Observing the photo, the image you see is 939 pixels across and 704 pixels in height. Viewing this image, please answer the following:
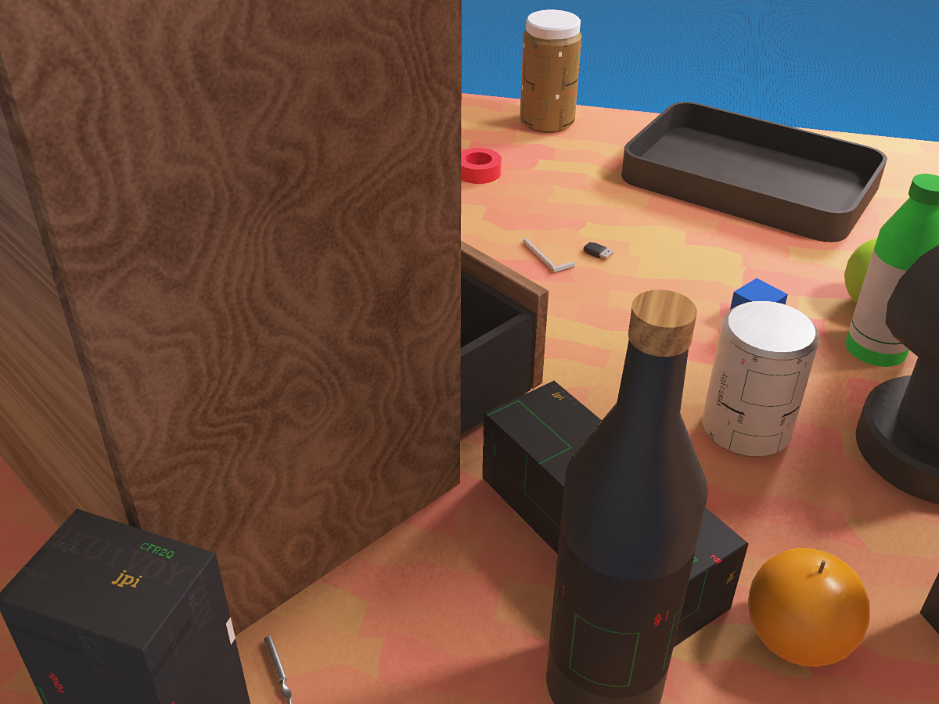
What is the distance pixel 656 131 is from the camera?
4.040 ft

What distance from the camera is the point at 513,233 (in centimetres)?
108.0

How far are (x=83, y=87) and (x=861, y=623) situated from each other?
0.539m

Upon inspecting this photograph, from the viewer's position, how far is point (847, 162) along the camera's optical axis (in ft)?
3.906

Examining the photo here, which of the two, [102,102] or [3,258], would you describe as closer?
[102,102]

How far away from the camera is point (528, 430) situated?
0.731 m

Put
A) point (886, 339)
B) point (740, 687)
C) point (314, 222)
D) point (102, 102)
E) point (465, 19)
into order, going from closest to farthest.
point (102, 102) < point (314, 222) < point (740, 687) < point (886, 339) < point (465, 19)

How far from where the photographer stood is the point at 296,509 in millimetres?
655

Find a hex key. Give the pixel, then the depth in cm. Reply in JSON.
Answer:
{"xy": [546, 260], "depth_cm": 102.8}

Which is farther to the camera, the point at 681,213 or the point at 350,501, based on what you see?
the point at 681,213

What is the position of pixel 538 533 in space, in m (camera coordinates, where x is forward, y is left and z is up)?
(0.742, -0.052, -0.136)

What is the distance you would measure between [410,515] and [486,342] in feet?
0.478

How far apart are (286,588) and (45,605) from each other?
0.214 m

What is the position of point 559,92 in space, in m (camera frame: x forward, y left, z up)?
(1.233, -0.113, 0.323)

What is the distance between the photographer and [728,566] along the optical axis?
0.650 metres

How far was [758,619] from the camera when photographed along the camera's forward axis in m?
0.641

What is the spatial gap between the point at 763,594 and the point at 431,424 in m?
0.254

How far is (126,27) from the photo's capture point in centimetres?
42.1
